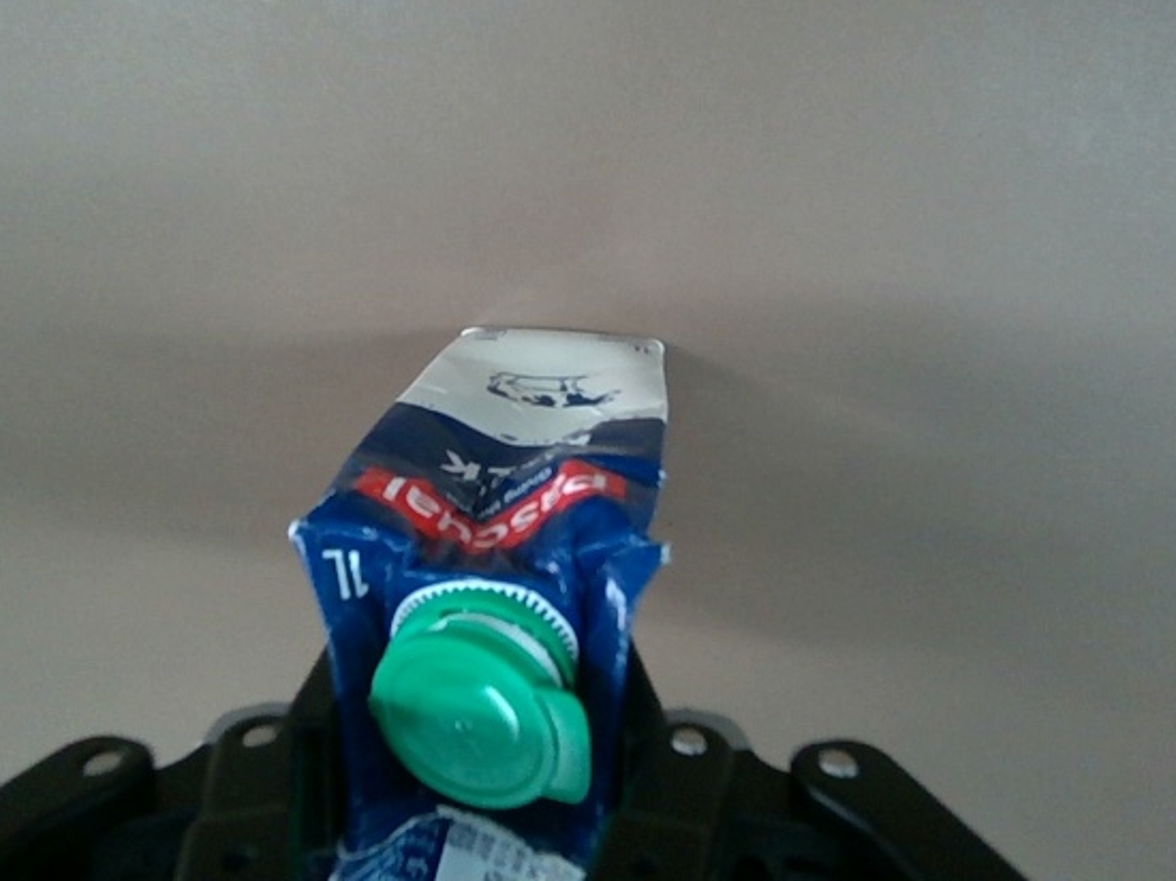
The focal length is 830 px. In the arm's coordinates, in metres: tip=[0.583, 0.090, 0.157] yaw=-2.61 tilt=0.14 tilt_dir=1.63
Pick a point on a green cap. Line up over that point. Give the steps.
Green cap: at (482, 717)
Where the gripper would land: (491, 672)
Offset right in the image ≈ 0.003 m
Offset up in the image ≈ 0.017 m (measured in the arm's xy plane; from this camera angle, the point appears below the landing spot)
Image right, in the arm's axes = (cos(yaw), sin(yaw)) = (cos(-2.61), sin(-2.61)) = (-0.862, -0.507)
Image up, in the arm's axes = (-sin(yaw), cos(yaw)) = (0.507, -0.862)
Move = offset right × image right + offset up × image up = 0.003 × (-0.862, -0.507) + 0.017 × (0.507, -0.862) = (0.006, -0.016) m
Goal = tip + move = (0.583, 0.090) + (0.006, -0.016) = (0.589, 0.074) m
Length of the move = √(0.006² + (-0.016)²) = 0.017 m
Lined up before the move (within 0.02 m)? 0.017 < 0.02, so yes
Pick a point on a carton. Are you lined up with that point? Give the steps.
Carton: at (501, 563)
Where the gripper would land: (491, 672)
Offset right in the image ≈ 0.004 m
Offset up in the image ≈ 0.032 m
Image right, in the arm's axes = (cos(yaw), sin(yaw)) = (cos(-2.61), sin(-2.61)) = (-0.862, -0.507)
Image up, in the arm's axes = (-sin(yaw), cos(yaw)) = (0.507, -0.862)
Move = offset right × image right + offset up × image up = 0.004 × (-0.862, -0.507) + 0.032 × (0.507, -0.862) = (0.013, -0.030) m
Goal = tip + move = (0.583, 0.090) + (0.013, -0.030) = (0.596, 0.060) m
Length of the move = √(0.013² + (-0.030)²) = 0.033 m
Lined up (within 0.02 m)? 0.033 ≥ 0.02, so no
